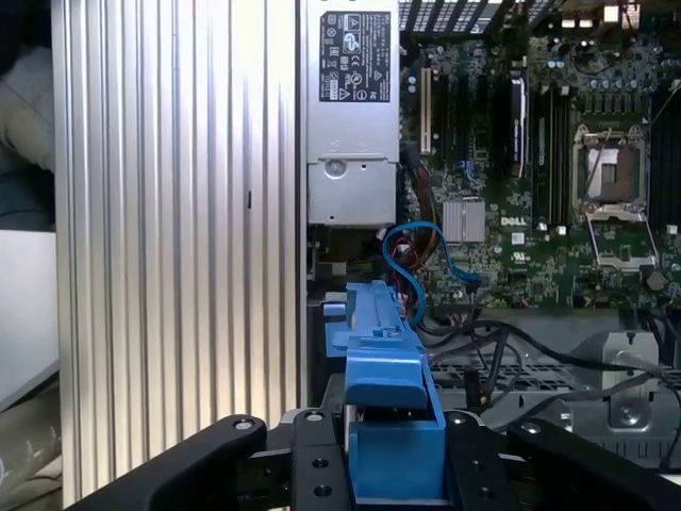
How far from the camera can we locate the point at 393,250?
0.40 meters

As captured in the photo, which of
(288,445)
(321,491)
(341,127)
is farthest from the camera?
(341,127)

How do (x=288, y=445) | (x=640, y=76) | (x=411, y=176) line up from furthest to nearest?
(x=640, y=76) > (x=411, y=176) > (x=288, y=445)

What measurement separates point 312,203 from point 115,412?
359 millimetres

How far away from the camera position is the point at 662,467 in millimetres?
370

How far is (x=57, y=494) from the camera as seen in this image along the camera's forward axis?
0.53 metres

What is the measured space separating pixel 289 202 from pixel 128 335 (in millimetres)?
235

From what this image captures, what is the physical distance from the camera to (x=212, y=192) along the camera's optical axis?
46.6 centimetres

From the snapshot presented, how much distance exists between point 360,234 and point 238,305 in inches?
6.15

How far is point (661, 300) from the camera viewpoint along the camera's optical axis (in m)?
0.45

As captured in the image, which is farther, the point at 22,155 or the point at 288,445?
the point at 22,155

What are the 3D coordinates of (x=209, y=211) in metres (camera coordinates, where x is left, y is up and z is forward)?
(0.145, 0.055, 0.466)

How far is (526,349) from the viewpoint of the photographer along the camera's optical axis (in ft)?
1.50

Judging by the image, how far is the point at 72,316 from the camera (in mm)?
471

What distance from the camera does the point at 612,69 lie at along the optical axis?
0.43 meters

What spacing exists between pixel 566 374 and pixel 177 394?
0.41 meters

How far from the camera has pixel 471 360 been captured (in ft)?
1.50

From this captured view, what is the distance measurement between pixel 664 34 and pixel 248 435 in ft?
1.85

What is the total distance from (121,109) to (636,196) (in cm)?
56.3

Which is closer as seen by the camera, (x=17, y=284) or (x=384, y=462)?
(x=384, y=462)

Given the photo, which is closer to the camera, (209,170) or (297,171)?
(297,171)

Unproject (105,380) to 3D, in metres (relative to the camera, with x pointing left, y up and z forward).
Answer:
(0.264, -0.135, 0.471)

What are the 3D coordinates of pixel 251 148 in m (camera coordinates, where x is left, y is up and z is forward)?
(0.097, 0.124, 0.464)
